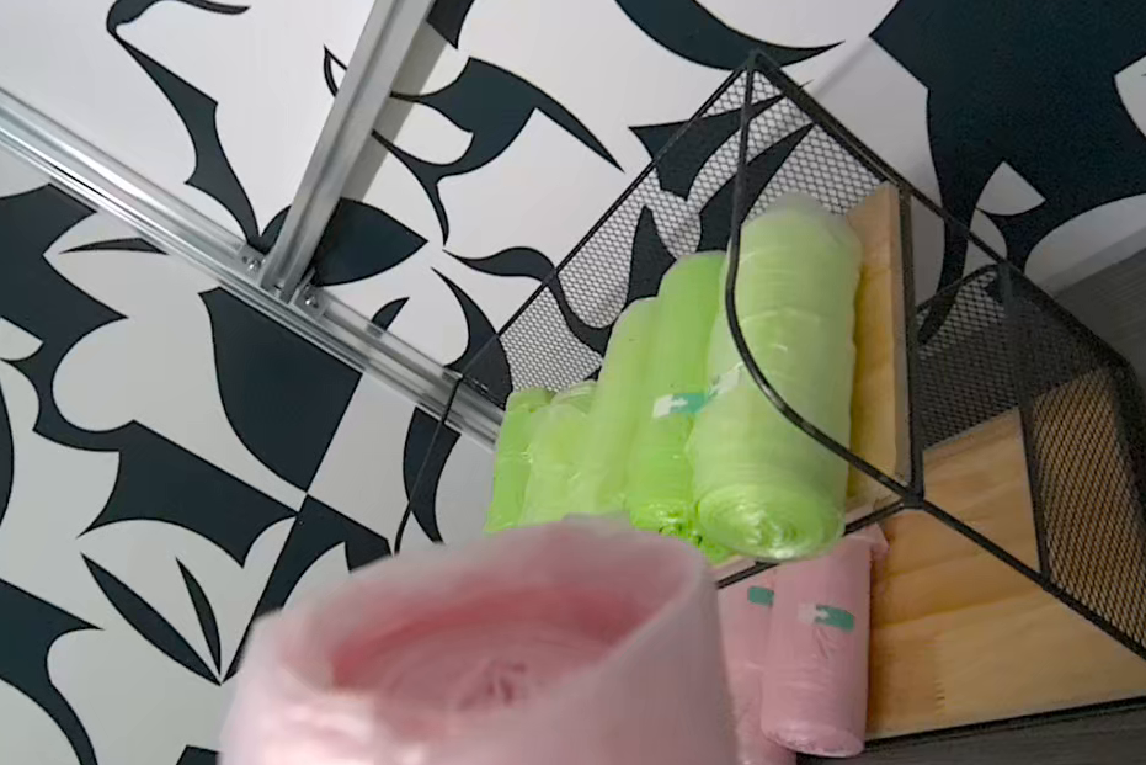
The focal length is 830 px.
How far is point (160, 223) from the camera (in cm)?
73.3
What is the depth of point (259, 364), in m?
0.75
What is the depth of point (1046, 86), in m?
0.44
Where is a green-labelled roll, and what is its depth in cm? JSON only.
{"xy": [769, 483], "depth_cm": 27.8}
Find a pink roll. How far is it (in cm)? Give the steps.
Position in the image: (819, 647)
Edge pixels: (770, 634), (867, 644)
Span in pixels = sqrt((867 - 770)^2 + (644 - 634)^2) = 98 px
Real span: about 5.1 cm
Distance = focal length * real span / span in pixels = 830 * 5.1 / 98 = 43.2 cm
